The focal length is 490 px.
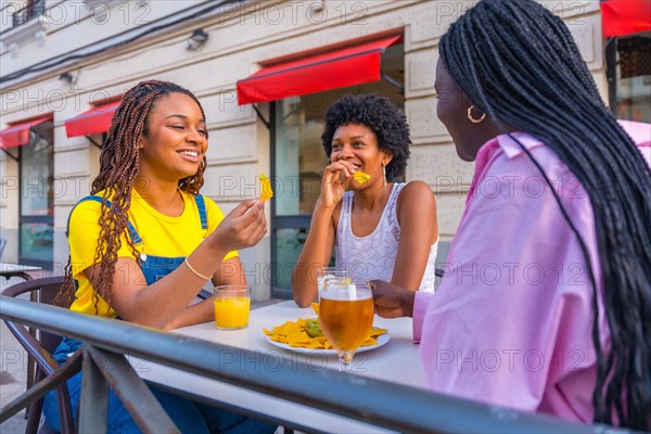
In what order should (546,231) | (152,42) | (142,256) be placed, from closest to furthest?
1. (546,231)
2. (142,256)
3. (152,42)

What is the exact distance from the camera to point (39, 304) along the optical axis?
93 centimetres

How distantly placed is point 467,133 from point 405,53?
12.1ft

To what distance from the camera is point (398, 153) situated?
2.63 metres

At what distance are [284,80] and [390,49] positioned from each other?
45.8 inches

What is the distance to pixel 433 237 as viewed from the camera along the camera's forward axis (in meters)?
2.23

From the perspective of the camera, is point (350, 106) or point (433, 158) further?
point (433, 158)

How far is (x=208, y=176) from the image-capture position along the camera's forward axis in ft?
19.5

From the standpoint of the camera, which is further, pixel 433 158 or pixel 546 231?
pixel 433 158

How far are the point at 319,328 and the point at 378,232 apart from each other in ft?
3.17

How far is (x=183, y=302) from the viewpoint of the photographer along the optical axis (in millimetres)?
1423

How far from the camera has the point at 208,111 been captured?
591cm

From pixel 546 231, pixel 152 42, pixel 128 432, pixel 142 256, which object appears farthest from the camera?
pixel 152 42

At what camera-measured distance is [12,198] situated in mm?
9203

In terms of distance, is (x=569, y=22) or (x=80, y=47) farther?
(x=80, y=47)

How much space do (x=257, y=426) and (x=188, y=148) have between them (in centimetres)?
102

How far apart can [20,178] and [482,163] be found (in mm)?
10267

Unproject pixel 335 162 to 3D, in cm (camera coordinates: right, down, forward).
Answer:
(5, -27, 238)

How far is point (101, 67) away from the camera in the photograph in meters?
7.23

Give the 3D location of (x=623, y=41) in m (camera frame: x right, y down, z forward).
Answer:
(2.32, -1.36, 3.79)

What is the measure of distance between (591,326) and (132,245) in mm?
1332

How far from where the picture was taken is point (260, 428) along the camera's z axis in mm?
1559

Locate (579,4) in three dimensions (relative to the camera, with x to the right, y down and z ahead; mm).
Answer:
(1930, -1609, 3691)
